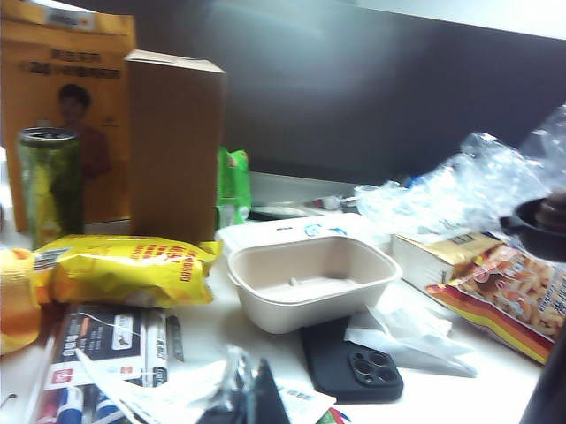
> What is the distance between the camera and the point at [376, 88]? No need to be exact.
68 cm
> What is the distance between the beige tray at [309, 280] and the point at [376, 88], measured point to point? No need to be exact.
38 cm
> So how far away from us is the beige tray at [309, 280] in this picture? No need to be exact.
48 cm
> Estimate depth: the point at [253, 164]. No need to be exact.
73 cm
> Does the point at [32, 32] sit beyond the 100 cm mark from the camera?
No
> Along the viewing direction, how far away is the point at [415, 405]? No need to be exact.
34 cm
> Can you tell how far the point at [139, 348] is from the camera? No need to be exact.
31 cm
